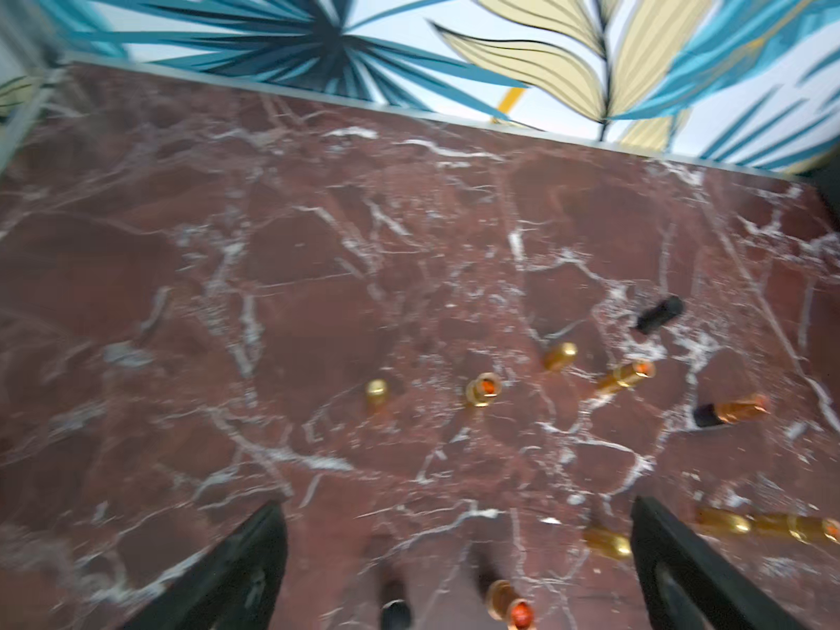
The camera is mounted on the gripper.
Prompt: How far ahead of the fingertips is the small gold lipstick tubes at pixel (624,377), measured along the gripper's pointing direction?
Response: 7.1 inches forward.

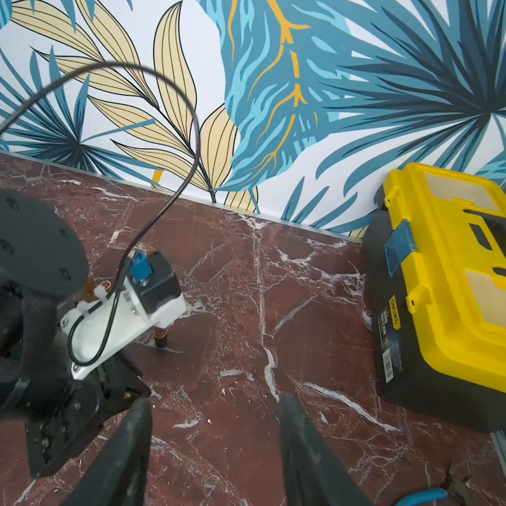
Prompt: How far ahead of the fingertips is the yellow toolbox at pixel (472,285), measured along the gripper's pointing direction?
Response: 8.2 inches forward.

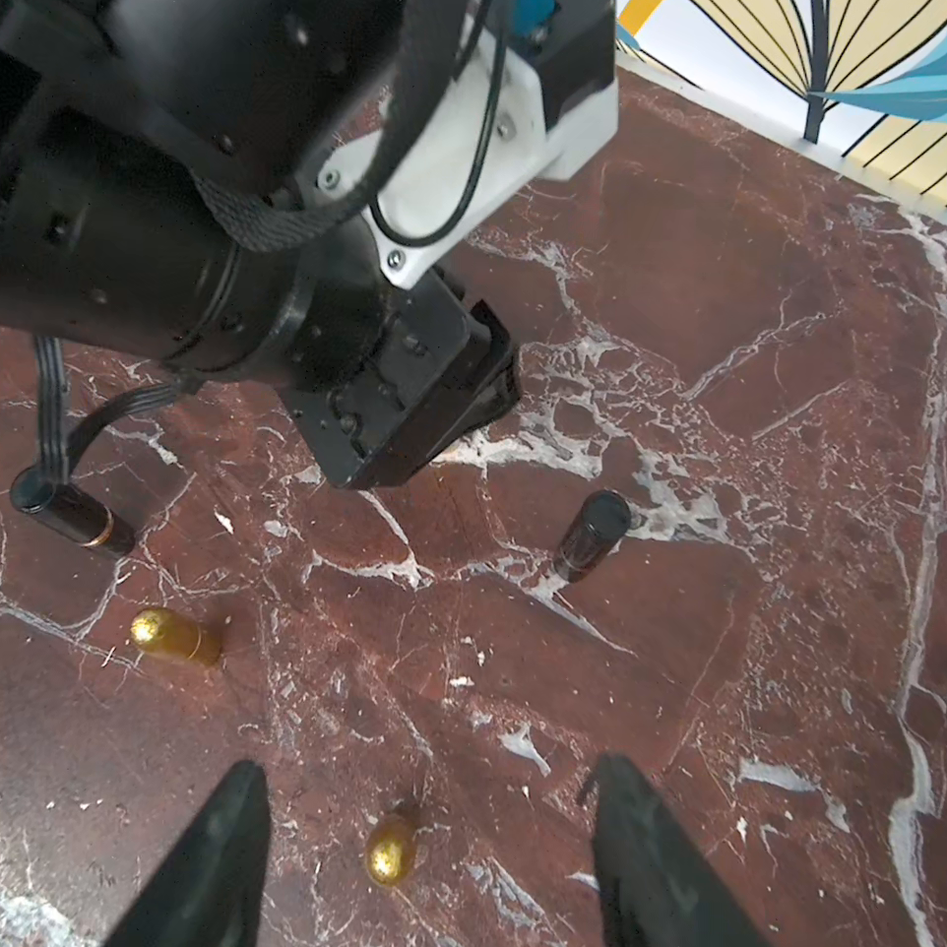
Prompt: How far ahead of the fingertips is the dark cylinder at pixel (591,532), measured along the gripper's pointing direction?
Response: 6.4 inches forward.

